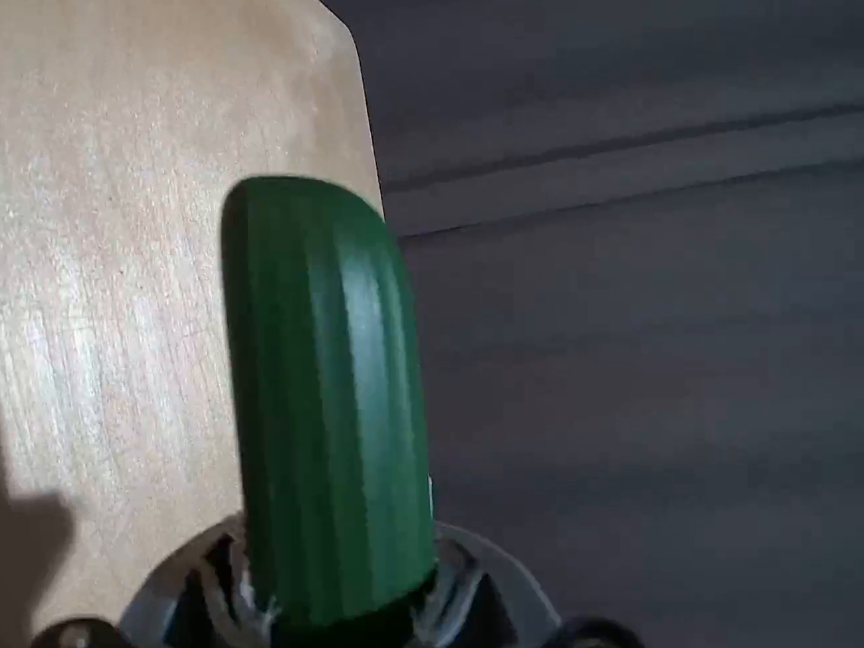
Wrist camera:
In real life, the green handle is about 6.4 centimeters long.
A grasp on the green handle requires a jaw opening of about 2.8 centimeters.
